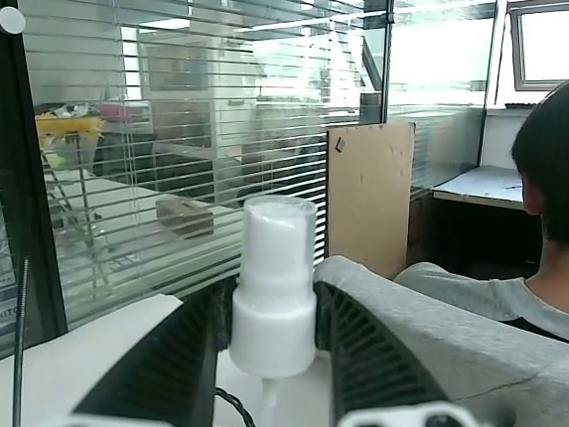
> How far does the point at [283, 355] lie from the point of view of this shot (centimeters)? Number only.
12.6
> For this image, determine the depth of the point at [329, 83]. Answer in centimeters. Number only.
102.5
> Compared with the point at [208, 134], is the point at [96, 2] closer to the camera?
yes
